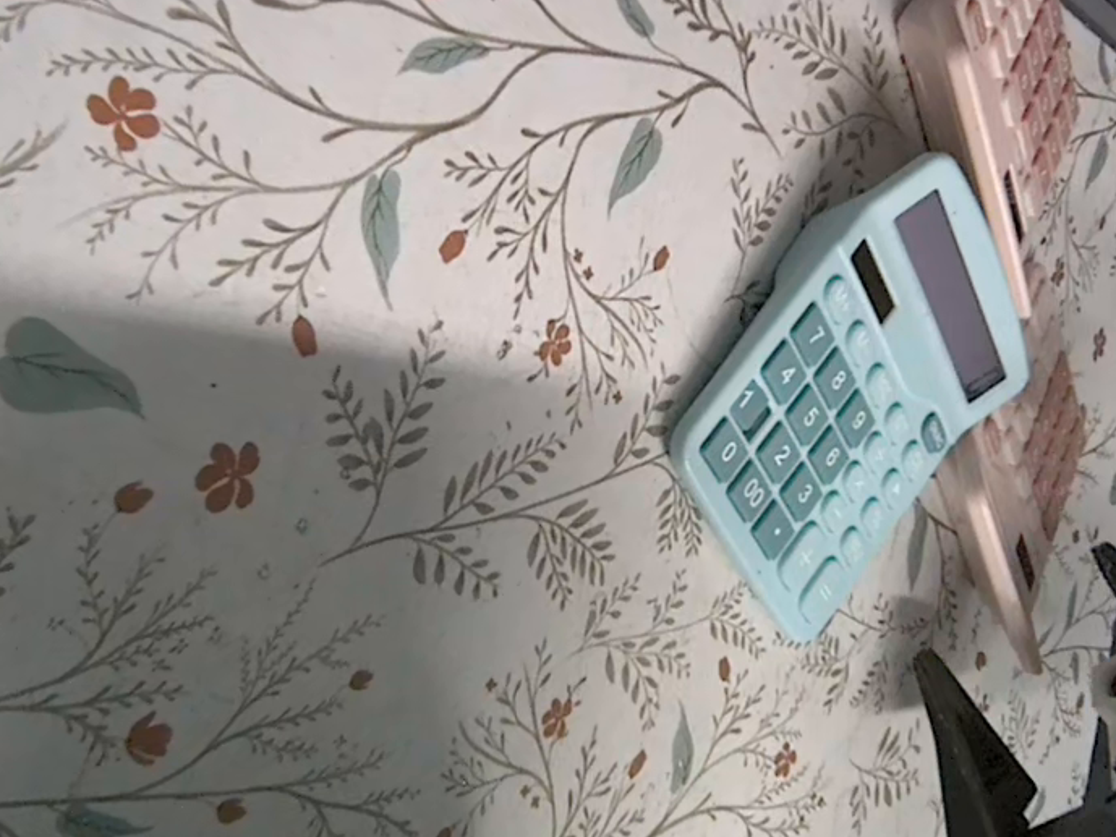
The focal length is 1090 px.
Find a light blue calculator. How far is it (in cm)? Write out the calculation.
Location: (881, 360)
Edges: (719, 542), (985, 222)
Size in pixels = sqrt((985 - 719)^2 + (542 - 222)^2) = 416 px
Actual size ≈ 14.9 cm
Distance = focal length * actual size / size in pixels = 1090 * 14.9 / 416 = 39.0 cm
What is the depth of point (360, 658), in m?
0.295
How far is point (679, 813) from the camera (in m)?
0.398
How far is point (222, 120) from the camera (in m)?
0.248
